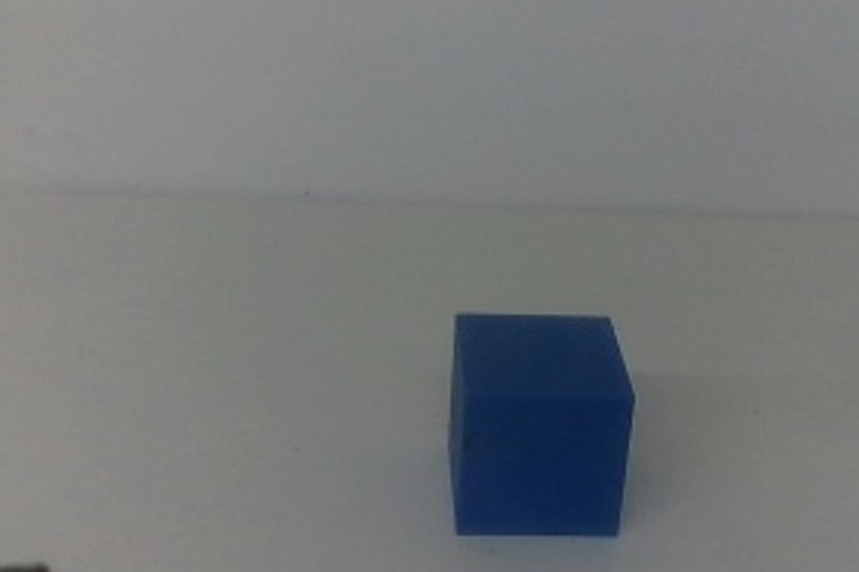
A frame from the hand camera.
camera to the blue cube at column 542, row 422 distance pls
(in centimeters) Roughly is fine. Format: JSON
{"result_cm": 39}
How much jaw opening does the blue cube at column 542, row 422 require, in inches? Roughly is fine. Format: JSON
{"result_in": 2}
